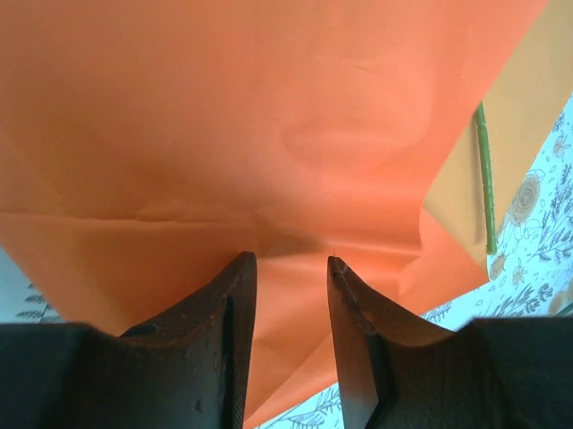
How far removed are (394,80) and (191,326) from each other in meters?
0.146

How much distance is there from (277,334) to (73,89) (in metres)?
0.126

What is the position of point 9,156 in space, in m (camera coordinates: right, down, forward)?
(-0.083, -0.017, 0.110)

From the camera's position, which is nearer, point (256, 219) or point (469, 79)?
point (256, 219)

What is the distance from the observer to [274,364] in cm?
17.5

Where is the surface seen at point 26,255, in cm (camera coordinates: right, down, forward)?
(-8.4, 1.3, 11.9)

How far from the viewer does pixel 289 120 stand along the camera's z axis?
15.2 centimetres

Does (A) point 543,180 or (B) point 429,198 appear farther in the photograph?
(A) point 543,180

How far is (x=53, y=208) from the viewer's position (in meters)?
0.119

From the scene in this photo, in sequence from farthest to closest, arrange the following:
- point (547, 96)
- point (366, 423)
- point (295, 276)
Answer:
1. point (547, 96)
2. point (295, 276)
3. point (366, 423)

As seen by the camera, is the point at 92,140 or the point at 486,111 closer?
the point at 92,140

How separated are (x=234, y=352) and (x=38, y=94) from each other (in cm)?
9.5

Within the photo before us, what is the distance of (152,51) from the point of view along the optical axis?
0.397ft

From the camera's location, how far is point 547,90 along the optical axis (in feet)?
0.846

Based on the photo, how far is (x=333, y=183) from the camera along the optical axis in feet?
0.556

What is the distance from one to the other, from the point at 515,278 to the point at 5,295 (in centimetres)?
34.0

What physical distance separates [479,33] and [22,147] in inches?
8.66

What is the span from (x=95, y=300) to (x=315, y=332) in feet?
0.327

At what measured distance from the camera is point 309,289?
0.174 metres

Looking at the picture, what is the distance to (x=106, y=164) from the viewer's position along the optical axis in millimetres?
124

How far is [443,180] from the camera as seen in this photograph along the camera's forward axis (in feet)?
0.728

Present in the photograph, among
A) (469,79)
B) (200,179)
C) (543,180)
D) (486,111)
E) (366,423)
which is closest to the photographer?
(366,423)

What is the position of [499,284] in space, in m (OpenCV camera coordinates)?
(0.171, 0.057, 0.294)
